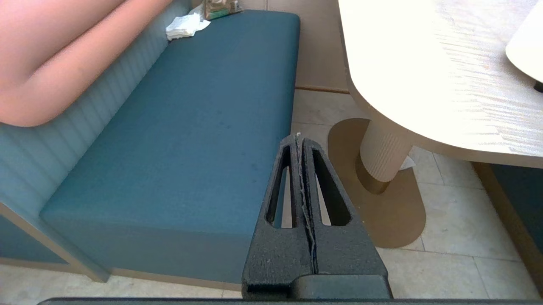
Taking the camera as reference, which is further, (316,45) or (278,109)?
(316,45)

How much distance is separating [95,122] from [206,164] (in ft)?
1.037

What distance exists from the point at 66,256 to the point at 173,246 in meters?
0.307

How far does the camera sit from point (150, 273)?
2.806 feet

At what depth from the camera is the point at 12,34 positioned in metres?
0.459

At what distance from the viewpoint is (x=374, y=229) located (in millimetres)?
1044

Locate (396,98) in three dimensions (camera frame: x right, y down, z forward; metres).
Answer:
(0.180, -0.084, 0.395)

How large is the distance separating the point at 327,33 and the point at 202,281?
4.168ft

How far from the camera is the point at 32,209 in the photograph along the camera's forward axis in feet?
1.778

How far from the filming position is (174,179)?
2.066 feet

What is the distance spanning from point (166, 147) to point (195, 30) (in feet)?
2.200

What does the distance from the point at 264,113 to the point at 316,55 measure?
872mm

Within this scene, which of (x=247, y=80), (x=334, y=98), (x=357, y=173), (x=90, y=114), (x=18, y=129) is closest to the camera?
(x=18, y=129)

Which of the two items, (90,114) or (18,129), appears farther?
(90,114)

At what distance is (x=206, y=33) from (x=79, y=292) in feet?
3.418

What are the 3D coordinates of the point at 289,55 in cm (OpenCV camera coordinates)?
(6.7, -38.2, 104.2)

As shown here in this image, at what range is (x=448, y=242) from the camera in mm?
1047

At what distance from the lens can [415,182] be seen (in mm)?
1196

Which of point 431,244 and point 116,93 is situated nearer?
point 116,93

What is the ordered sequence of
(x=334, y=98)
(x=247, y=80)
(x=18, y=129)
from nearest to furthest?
(x=18, y=129)
(x=247, y=80)
(x=334, y=98)

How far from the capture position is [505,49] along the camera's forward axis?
52.0cm

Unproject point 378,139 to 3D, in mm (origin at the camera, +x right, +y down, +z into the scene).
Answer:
(391, -61, 1004)

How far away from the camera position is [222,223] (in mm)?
564
